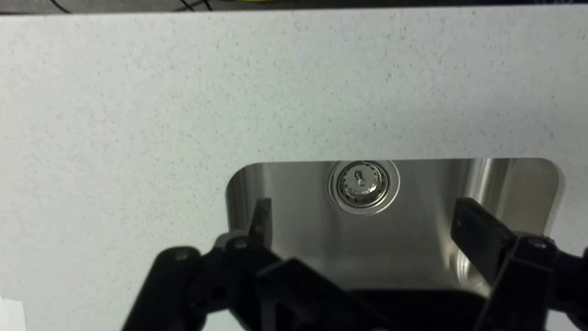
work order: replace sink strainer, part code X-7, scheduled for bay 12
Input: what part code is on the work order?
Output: the part code is X-7.
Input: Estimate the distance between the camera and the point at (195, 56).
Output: Depth: 12.8 inches.
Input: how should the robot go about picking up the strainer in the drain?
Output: grip it gently by the small knob in the middle and lift straight up.
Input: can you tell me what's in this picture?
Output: a black gripper is over a stainless steel sink set into a pale speckled countertop, with a few cables visible along the top edge.
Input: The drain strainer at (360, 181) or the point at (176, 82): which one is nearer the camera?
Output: The point at (176, 82), by the look of it.
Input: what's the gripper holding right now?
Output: nothing that i can see
